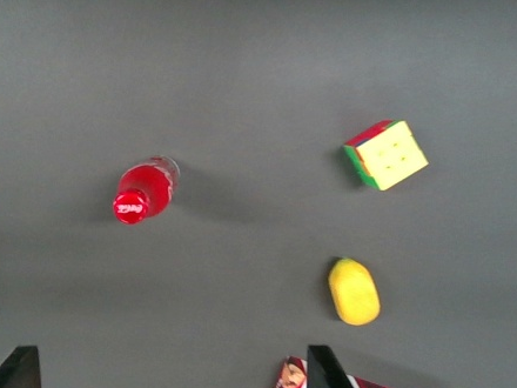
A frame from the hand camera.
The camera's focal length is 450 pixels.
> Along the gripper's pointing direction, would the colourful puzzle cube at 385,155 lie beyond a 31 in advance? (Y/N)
N
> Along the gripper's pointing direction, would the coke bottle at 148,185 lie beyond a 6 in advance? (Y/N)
Y
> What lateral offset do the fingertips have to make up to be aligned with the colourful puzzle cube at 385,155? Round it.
Looks like 21 cm to the right.
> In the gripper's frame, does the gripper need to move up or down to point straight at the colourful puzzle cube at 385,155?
Move the gripper up.
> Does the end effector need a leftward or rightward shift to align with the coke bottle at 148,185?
Hmm, left.
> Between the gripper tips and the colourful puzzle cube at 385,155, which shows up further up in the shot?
The colourful puzzle cube at 385,155 is further up in the shot.
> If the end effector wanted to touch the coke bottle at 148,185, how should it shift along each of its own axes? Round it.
It's 4 cm to the left, 3 cm up and 26 cm forward.
